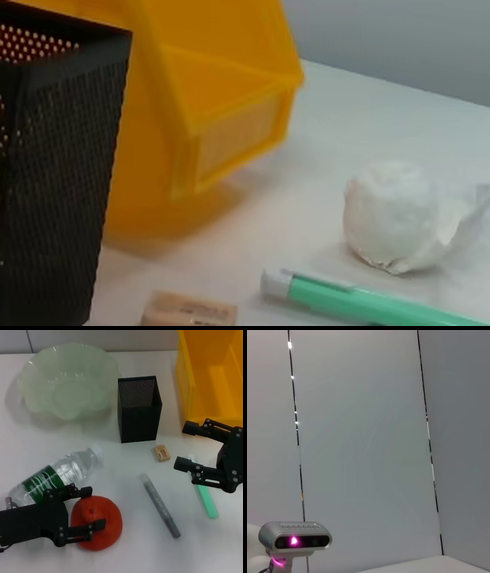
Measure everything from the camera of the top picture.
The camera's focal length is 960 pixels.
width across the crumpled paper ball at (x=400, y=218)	2.2 in
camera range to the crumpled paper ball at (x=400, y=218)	16.5 in
